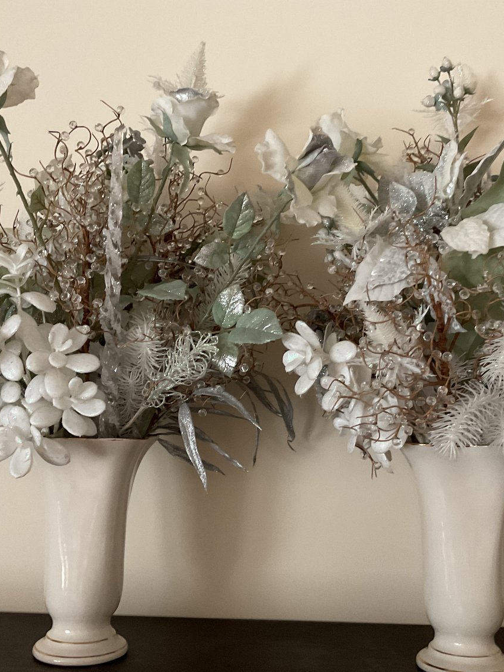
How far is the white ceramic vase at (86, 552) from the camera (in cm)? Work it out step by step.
Edges: (97, 438), (87, 666)
Real size ≈ 21.2 cm
Size in the image = √((97 − 87)² + (666 − 438)²) = 228 px
Focal length ≈ 750 px
Depth = focal length × real size / size in the image = 750 × 21.2 / 228 = 69.7 cm
